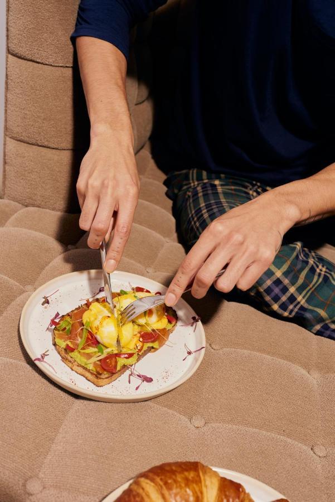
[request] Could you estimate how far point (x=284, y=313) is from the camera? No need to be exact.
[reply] Approximately 40 in
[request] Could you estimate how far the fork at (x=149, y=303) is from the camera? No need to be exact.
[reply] Approximately 35 in
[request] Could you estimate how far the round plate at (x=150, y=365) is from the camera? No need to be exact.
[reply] Approximately 35 in
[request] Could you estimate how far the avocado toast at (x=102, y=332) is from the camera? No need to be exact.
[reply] Approximately 34 in
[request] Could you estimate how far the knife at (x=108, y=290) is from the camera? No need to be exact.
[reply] Approximately 36 in
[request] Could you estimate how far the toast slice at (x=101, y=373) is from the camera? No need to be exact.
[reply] Approximately 33 in
